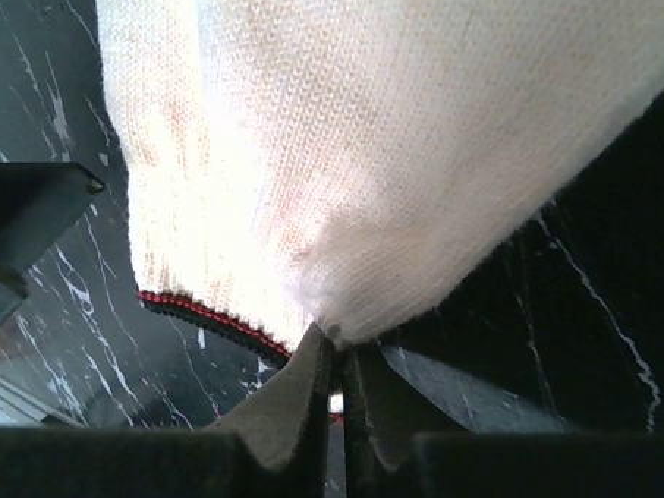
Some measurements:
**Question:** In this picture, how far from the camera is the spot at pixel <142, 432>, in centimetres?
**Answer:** I'd estimate 3.3 cm.

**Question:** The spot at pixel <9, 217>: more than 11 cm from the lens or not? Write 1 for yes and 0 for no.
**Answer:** 1

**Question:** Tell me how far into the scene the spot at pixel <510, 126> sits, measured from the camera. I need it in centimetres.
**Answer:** That's 8.8 cm.

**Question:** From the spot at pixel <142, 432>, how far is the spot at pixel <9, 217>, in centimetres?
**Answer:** I get 18.8 cm.

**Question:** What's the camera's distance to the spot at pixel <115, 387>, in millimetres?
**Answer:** 332 mm, roughly.

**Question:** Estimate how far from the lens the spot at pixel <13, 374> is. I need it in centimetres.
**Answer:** I'd say 52.4 cm.

